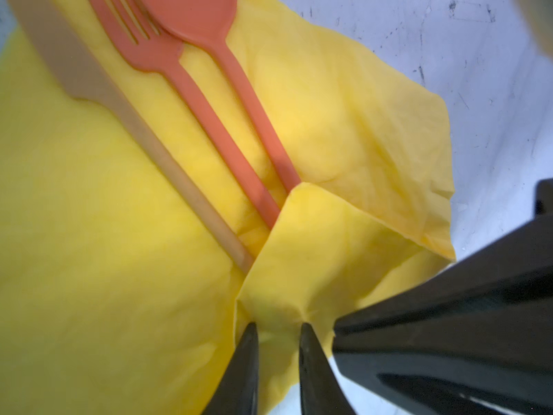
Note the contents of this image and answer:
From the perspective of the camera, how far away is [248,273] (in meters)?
0.093

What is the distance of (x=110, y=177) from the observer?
86 millimetres

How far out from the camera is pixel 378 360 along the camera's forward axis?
0.074 meters

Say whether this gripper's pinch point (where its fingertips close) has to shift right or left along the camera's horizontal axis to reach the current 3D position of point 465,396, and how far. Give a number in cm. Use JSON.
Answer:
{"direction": "right", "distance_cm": 5.9}

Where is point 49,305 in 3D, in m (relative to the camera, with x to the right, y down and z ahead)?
(-0.072, 0.029, 0.076)

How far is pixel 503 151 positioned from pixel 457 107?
0.054 m

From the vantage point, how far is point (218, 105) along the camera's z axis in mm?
98

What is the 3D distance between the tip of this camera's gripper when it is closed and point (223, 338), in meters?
0.022

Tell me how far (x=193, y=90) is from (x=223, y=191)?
3.9 centimetres

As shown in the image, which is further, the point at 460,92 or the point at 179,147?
the point at 460,92

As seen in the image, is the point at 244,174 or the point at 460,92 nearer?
the point at 244,174

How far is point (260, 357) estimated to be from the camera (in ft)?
0.316

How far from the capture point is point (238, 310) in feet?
0.308

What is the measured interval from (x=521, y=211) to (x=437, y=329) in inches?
6.97

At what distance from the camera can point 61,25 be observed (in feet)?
0.267

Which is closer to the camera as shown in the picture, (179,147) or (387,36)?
(179,147)

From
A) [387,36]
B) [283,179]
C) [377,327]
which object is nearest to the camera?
[377,327]

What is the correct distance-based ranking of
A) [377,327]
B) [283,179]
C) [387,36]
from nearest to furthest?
1. [377,327]
2. [283,179]
3. [387,36]

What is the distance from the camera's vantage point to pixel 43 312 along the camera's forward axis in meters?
0.075

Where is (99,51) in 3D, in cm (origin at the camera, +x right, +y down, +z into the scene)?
(-6.5, -5.4, 8.6)

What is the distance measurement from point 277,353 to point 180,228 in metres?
0.063

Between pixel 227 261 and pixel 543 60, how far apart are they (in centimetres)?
30.5

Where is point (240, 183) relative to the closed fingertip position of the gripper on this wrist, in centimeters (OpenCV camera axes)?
(-1.6, -5.9, 0.3)

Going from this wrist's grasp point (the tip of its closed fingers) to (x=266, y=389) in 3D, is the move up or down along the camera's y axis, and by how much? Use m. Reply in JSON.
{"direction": "down", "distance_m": 0.021}

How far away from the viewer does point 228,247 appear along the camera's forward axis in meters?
0.097

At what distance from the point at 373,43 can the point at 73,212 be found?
0.163m

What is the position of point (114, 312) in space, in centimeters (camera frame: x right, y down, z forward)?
(-5.6, 3.4, 8.2)
